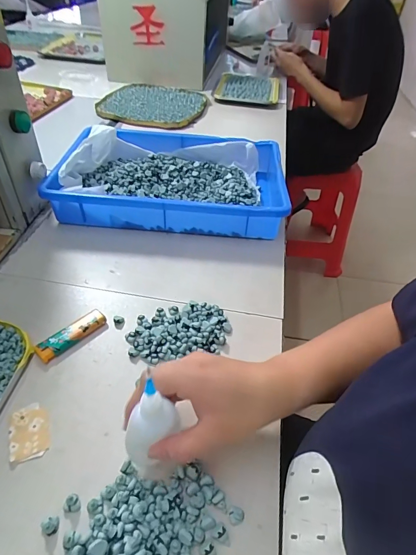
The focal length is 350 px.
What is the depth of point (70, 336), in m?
0.385
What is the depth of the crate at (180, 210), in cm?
59.4
